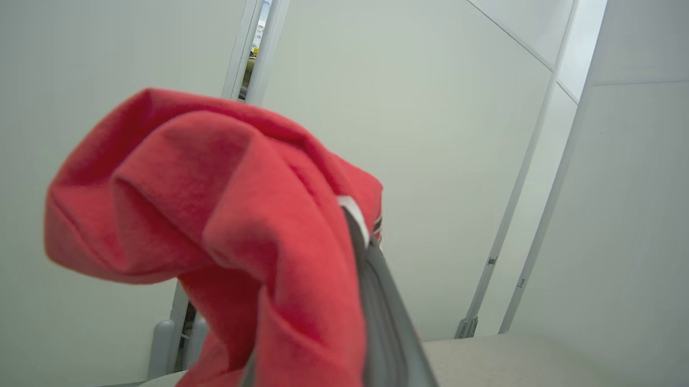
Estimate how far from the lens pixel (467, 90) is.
About 80.8 centimetres.
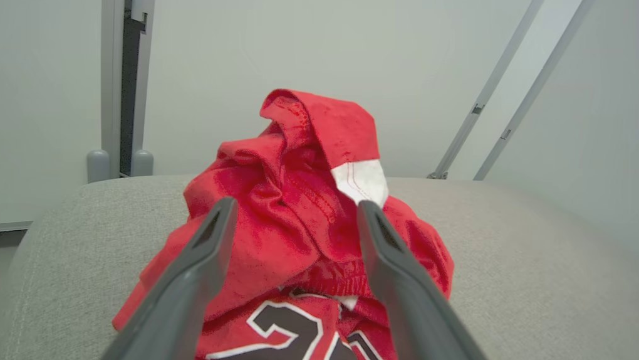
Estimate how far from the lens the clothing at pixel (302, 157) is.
About 17.2 centimetres.
